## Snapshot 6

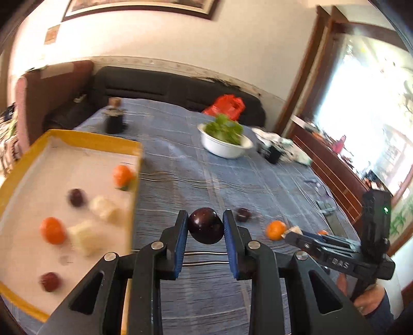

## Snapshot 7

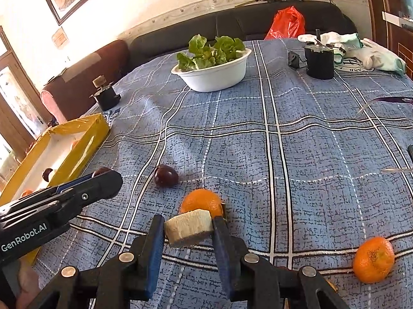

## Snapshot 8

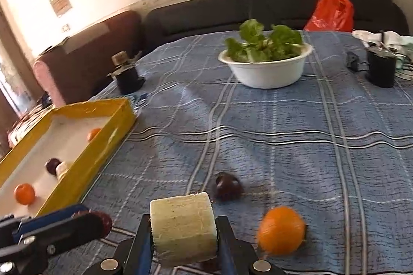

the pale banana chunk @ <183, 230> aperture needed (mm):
30
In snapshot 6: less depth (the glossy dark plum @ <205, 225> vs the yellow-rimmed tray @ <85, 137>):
glossy dark plum
